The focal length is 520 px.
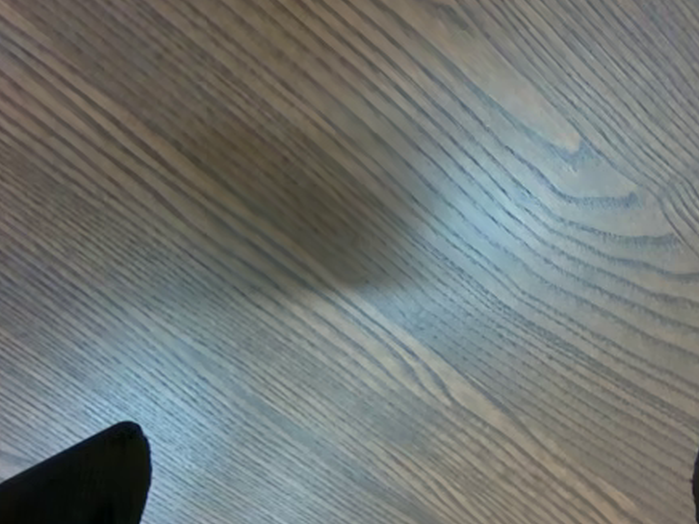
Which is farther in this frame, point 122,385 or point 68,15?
point 122,385

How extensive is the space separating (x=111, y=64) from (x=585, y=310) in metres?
0.236

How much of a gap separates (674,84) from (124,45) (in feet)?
0.775

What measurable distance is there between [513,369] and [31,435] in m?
0.231

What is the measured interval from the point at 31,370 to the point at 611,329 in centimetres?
27.4

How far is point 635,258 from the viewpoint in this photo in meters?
0.238

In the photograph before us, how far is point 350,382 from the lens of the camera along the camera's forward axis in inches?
9.96

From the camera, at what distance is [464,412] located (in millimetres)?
257

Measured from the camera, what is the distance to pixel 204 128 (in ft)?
0.746

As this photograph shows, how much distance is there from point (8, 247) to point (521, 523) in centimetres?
28.3

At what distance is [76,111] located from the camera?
0.226 m

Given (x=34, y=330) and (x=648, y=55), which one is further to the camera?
(x=34, y=330)

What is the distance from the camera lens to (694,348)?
249 millimetres

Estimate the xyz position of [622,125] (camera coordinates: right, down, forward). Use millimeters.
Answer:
(125, -63, 224)

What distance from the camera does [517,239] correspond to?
0.237 m

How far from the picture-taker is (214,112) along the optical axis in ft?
0.740

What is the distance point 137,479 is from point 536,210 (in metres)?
0.197

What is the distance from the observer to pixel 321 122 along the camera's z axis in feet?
0.741

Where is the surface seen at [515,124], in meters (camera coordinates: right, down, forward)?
(0.074, -0.061, 0.225)

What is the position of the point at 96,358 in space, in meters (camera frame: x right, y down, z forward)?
(-0.113, 0.044, 0.251)

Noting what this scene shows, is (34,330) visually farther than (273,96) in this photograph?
Yes
